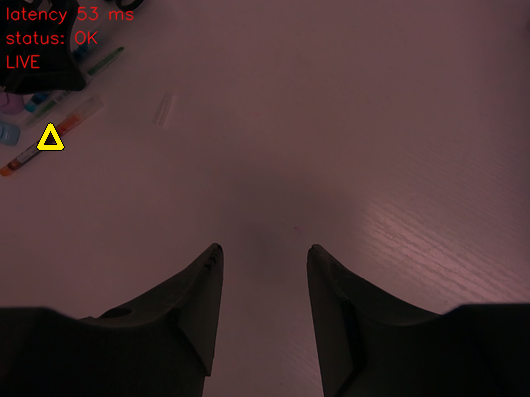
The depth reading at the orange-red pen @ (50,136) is 338 millimetres.
